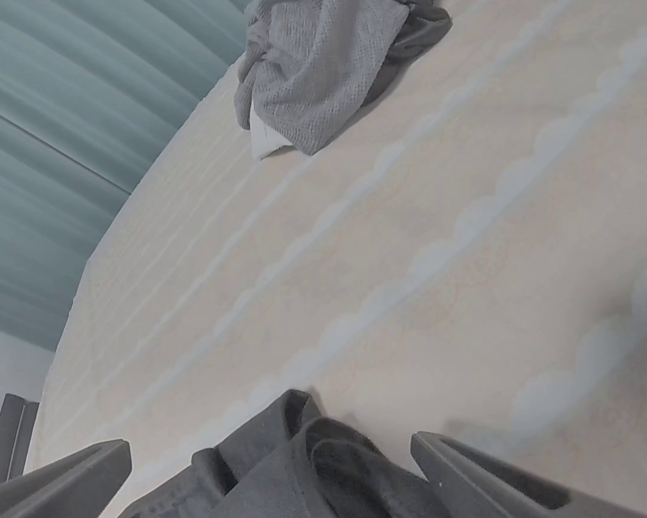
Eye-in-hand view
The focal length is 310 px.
closest between pixel (464,439) and pixel (458,469):
pixel (458,469)
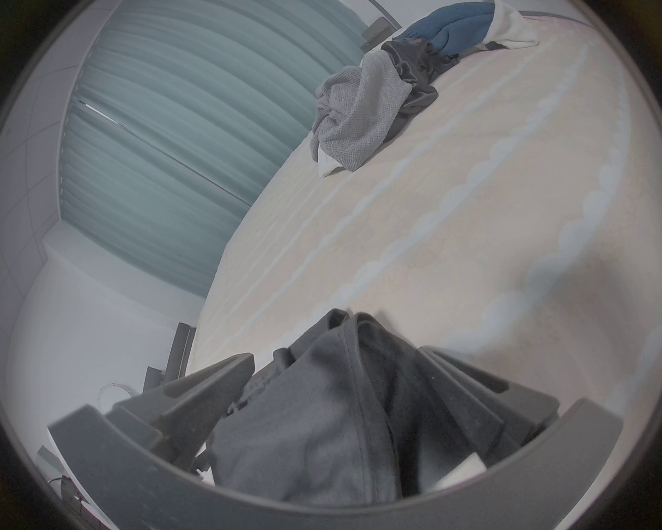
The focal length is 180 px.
closest between pixel (447,324) and pixel (194,160):
pixel (447,324)
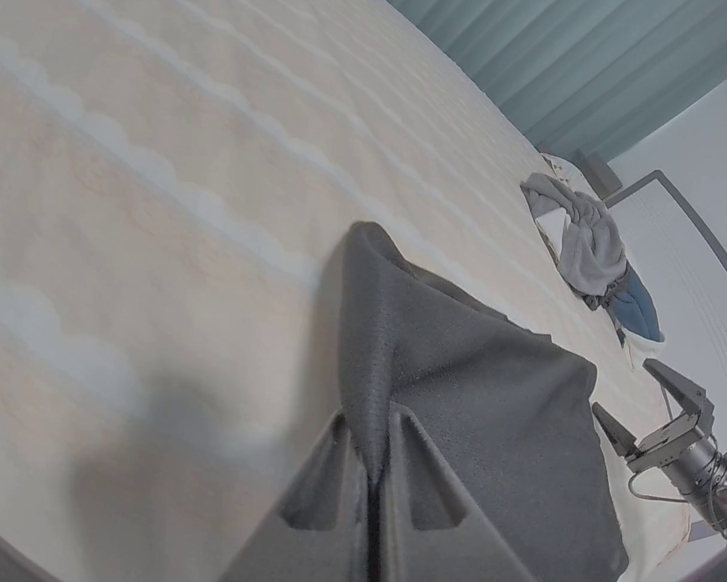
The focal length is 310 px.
closest between pixel (577,159) and pixel (279,215):
pixel (279,215)
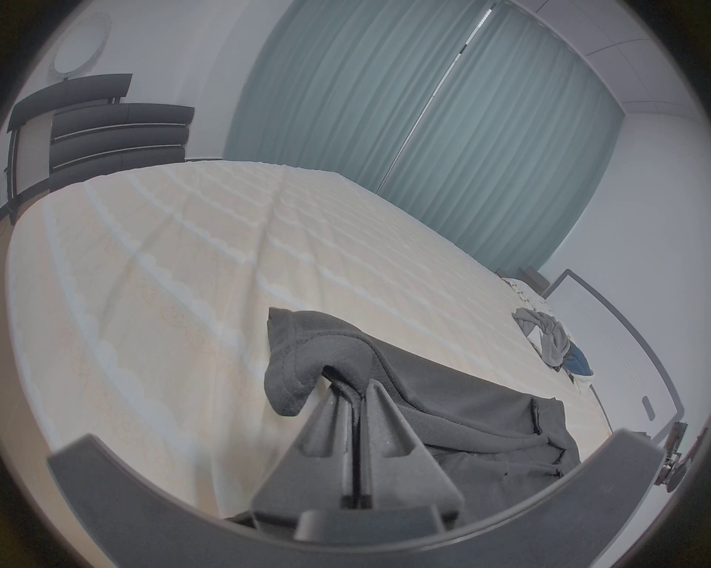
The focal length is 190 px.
closest between pixel (375,134) and pixel (235,165):
pixel (235,165)
